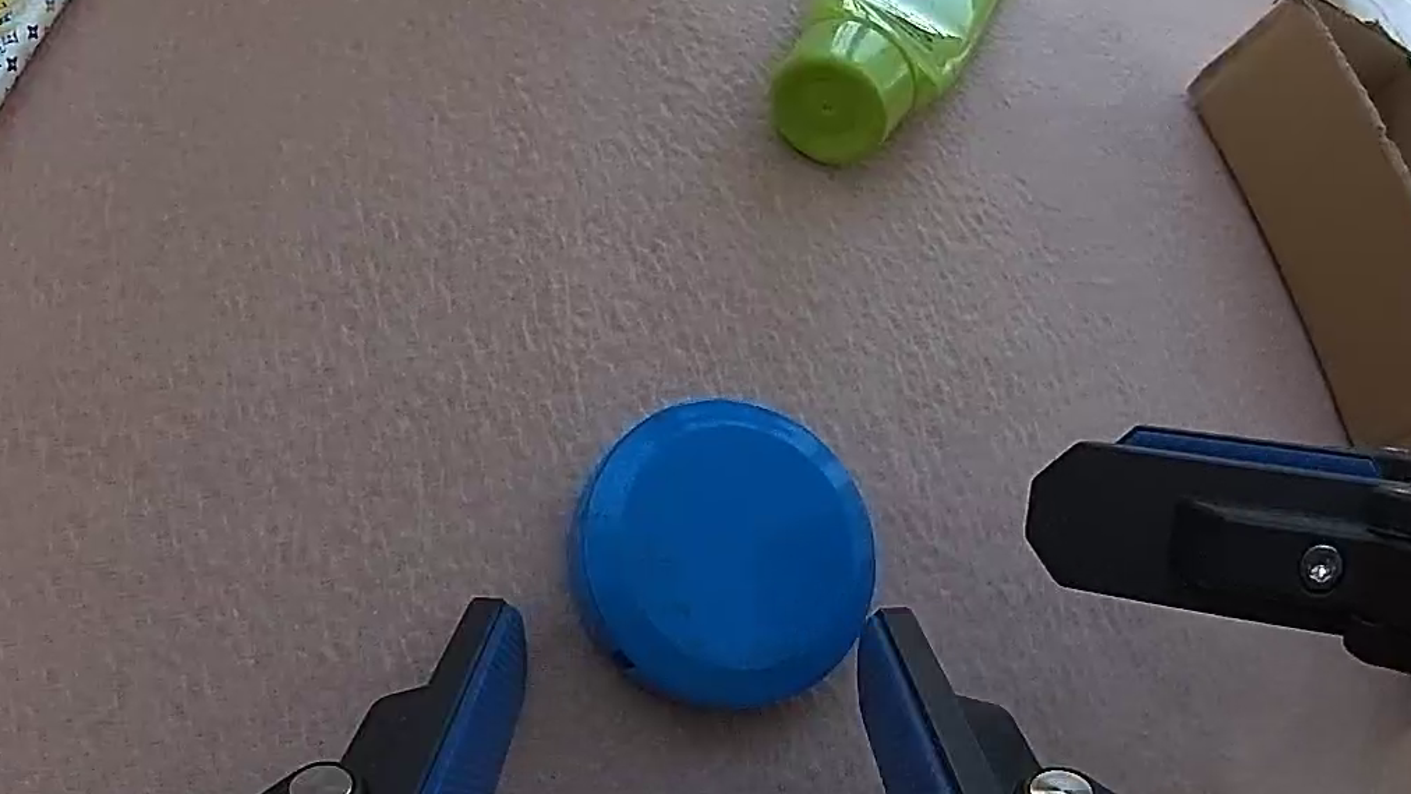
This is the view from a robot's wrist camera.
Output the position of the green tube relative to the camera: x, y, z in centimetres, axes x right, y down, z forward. (4.7, -8.7, 18.5)
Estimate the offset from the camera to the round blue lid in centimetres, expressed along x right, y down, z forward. (0.5, 2.1, 13.0)
